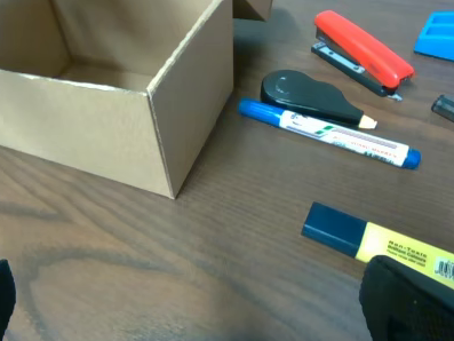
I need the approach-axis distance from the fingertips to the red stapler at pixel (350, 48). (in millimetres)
262 mm
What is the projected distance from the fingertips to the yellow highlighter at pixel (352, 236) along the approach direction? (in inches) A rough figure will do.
4 in
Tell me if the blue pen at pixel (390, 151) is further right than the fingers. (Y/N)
Y
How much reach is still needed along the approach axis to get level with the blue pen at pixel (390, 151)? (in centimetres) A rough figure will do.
17 cm
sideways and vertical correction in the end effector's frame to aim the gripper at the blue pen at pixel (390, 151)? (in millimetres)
147 mm to the right, 39 mm down
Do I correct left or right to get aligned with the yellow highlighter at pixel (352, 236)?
right
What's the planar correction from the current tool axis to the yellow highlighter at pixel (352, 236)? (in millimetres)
100 mm to the right, 67 mm down
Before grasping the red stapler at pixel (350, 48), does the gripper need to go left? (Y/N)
N
